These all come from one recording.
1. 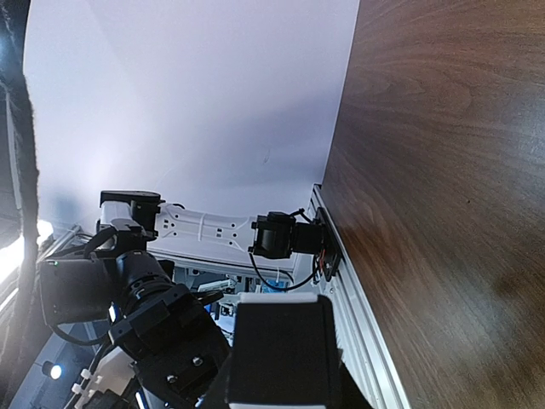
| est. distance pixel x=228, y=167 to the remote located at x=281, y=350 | 27.5 in. |
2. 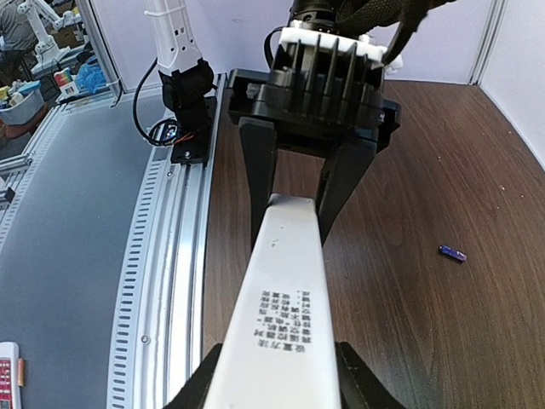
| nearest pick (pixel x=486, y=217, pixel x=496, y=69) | Pixel x=486, y=217. |
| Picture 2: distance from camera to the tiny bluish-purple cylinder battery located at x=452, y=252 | 14.0 in. |
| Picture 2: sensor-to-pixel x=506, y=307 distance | 11.9 in. |
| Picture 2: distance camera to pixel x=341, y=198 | 6.2 in. |
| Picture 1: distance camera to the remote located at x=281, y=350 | 2.2 in. |
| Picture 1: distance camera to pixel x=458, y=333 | 7.2 in. |
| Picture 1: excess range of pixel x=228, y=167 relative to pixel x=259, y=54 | 4.3 in. |
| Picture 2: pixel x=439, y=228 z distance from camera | 15.3 in. |
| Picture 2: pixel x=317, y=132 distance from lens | 6.1 in. |
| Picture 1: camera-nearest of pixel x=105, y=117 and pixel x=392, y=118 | Pixel x=392, y=118. |
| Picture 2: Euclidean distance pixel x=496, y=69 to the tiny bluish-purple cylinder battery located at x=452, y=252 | 24.0 in. |
